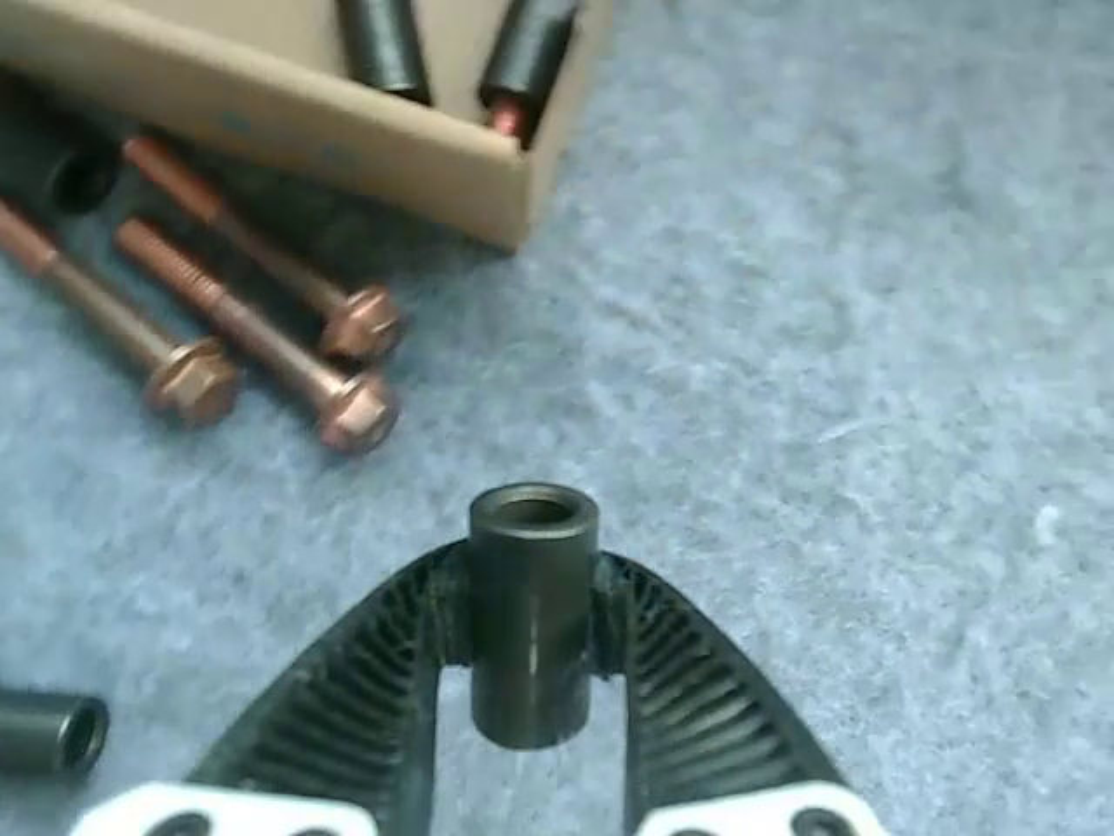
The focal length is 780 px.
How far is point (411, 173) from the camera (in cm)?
15.3
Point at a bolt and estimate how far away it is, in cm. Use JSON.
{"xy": [192, 378], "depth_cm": 16.5}
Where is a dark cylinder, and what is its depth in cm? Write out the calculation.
Pixel: (531, 549)
Edges: (532, 485), (532, 748)
Apparent span = 748 - 485 = 263 px
Actual span ≈ 3.7 cm
Depth = focal length × actual span / apparent span = 780 × 3.7 / 263 = 11.0 cm
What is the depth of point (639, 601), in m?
0.107
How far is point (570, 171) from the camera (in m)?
0.186
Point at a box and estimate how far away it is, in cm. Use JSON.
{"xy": [241, 77], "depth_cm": 13.5}
